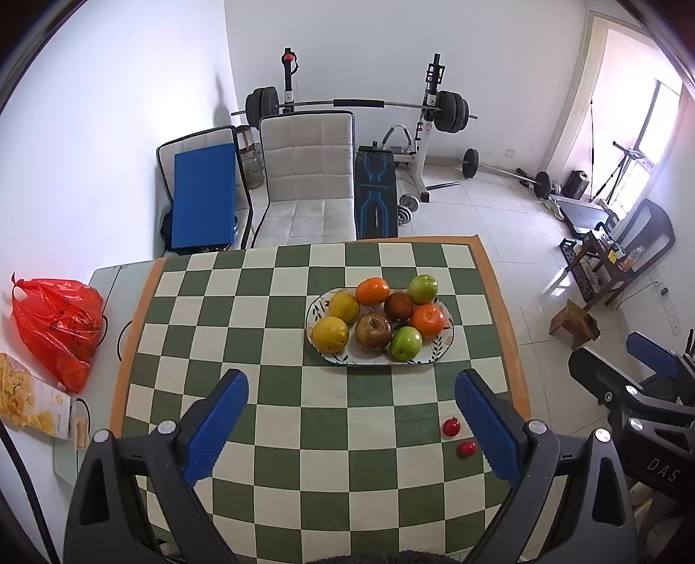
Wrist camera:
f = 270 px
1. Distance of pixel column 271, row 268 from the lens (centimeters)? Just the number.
56.7
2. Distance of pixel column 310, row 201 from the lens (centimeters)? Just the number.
114.6
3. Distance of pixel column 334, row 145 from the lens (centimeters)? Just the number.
96.1
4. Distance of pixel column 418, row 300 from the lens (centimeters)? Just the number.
47.3
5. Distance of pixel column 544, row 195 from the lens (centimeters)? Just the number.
194.8
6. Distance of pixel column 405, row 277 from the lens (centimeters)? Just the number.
56.3
